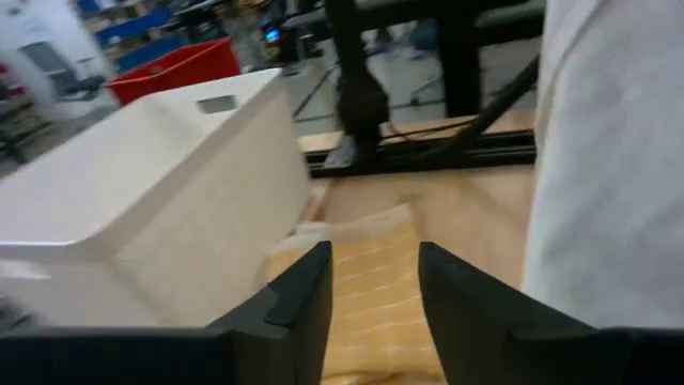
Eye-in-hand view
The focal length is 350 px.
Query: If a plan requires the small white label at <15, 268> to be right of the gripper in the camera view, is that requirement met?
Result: No
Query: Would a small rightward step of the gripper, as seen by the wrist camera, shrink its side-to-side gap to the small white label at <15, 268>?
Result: No
